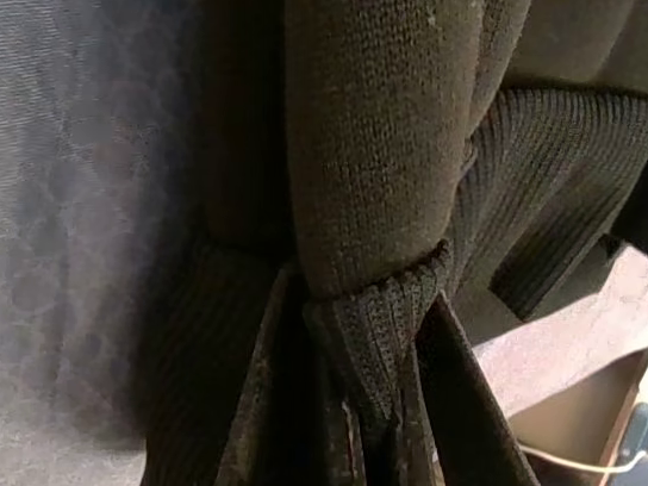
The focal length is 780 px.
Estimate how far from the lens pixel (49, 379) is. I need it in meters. The depth is 0.123 m.
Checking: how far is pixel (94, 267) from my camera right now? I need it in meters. 0.121 m, roughly.
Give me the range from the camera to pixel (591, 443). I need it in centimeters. Its depth is about 147.3 cm.
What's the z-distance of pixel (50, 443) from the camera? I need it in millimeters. Its depth is about 129 mm.
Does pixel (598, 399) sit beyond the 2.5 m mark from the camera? nope
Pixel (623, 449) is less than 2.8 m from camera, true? yep
